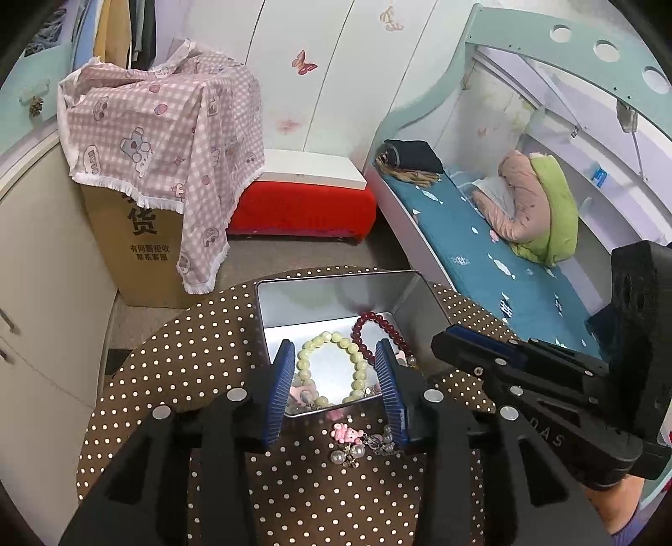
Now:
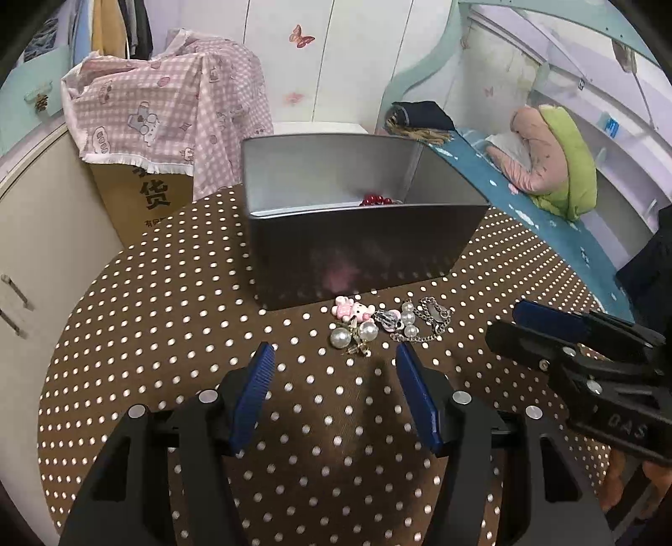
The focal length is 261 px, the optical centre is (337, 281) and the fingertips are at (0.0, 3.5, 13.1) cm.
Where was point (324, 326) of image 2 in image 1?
[325, 446]
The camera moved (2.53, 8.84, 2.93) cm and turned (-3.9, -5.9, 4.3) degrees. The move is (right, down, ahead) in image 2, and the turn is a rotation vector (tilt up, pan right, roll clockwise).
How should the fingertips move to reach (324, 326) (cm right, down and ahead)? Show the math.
Match in image 1: (325, 446)
Lens distortion: too large to triangulate
Depth by eye ~ 15.0 cm
Right of the camera = (x - centre x) * depth / focal length = (324 - 337) * 15.0 / 261 = -0.7 cm
Down from the camera = (y - centre y) * depth / focal length = (326 - 281) * 15.0 / 261 = 2.6 cm
From the fingertips = (right, down, depth) - fingertips = (-0.7, 2.6, 15.0) - (0.0, 3.5, 13.1) = (-0.7, -0.9, 1.9) cm
Between the fingers? no
